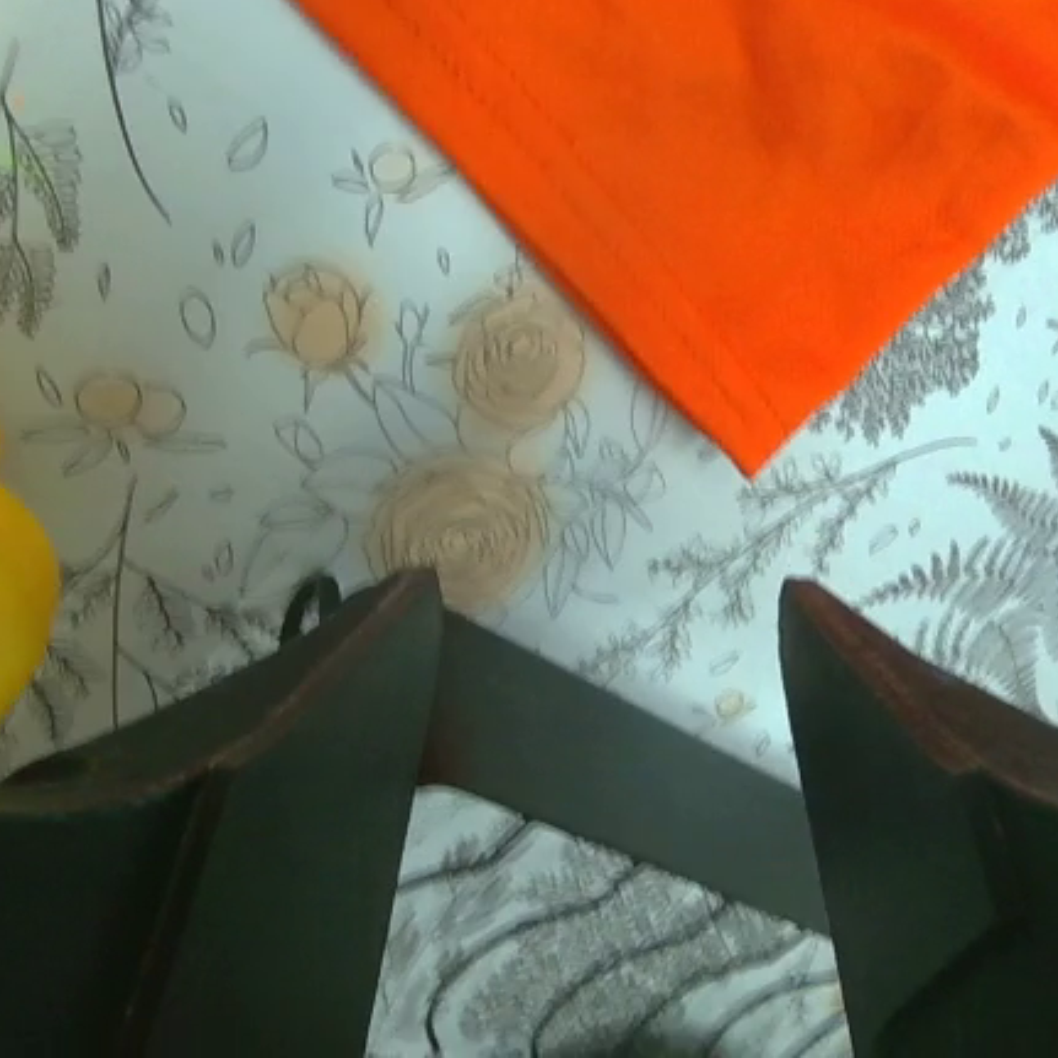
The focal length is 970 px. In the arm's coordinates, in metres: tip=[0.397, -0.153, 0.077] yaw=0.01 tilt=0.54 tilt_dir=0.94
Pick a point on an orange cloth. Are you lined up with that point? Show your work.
Orange cloth: at (757, 106)
Going straight down, the gripper lands at: (512, 446)
Gap right in the picture ≈ 0.049 m
Gap up in the picture ≈ 0.066 m
Picture right, in the arm's axes = (cos(yaw), sin(yaw)) = (cos(0.01), sin(0.01)) = (1.000, 0.010)
Picture up, in the arm's axes = (-sin(yaw), cos(yaw)) = (-0.010, 1.000)
Move = gap right × picture right + gap up × picture up = 0.049 × (1.000, 0.010) + 0.066 × (-0.010, 1.000) = (0.048, 0.066) m
Target = tip + move = (0.397, -0.153) + (0.048, 0.066) = (0.445, -0.087) m
Length of the move = √(0.048² + 0.066²) = 0.082 m
Lined up (within 0.02 m)? 0.082 ≥ 0.02, so no
